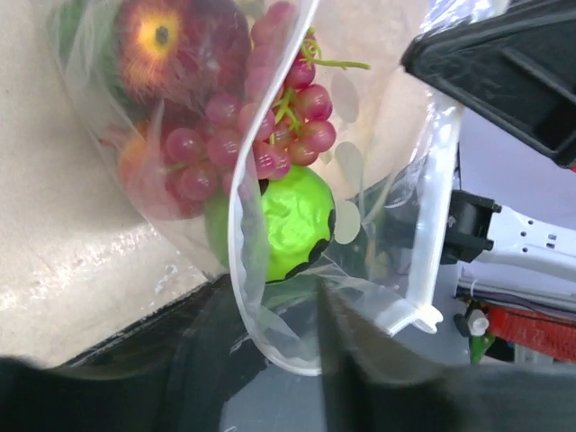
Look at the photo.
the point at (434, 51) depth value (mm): 151
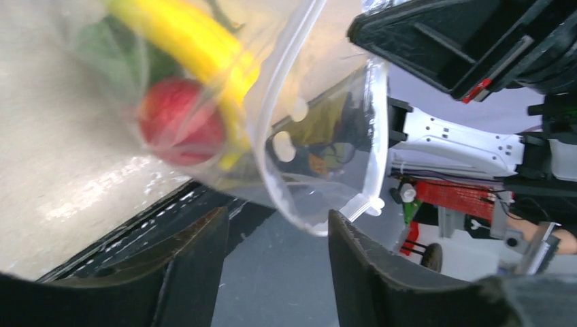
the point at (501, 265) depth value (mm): 2548
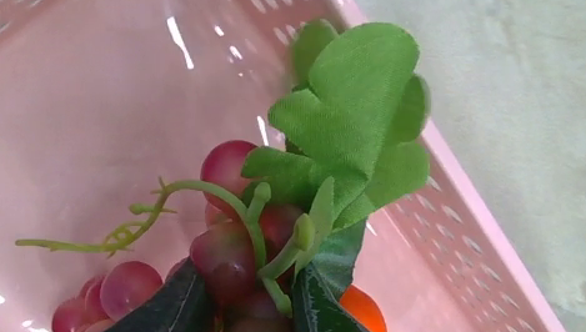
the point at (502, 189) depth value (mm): 273
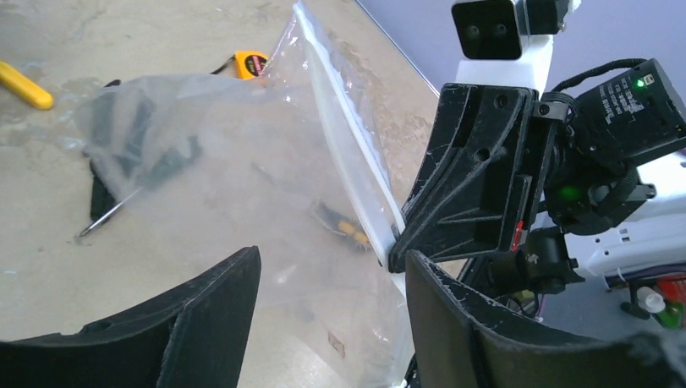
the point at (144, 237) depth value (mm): 389
